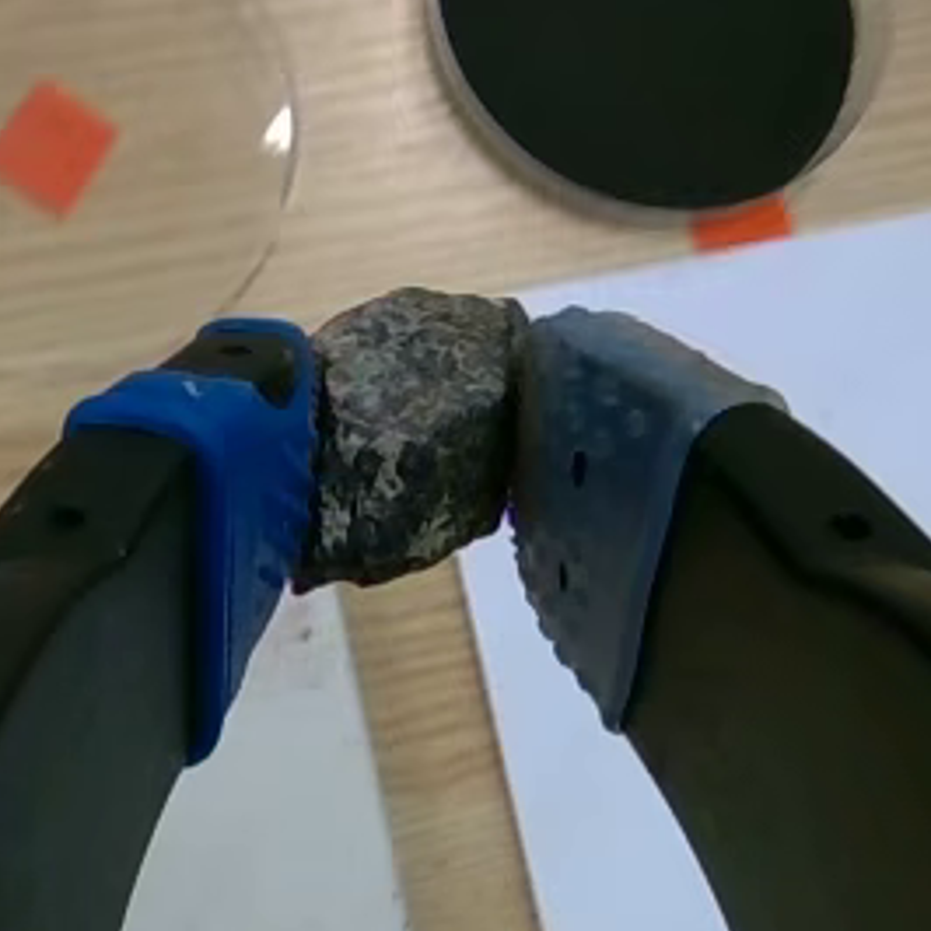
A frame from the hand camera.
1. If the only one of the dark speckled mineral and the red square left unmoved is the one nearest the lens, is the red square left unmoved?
no
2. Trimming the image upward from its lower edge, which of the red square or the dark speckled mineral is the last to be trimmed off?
the red square
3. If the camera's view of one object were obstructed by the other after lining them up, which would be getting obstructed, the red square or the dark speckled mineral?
the red square
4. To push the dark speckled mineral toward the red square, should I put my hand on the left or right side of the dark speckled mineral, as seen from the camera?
right
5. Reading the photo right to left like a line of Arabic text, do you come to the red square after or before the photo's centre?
after
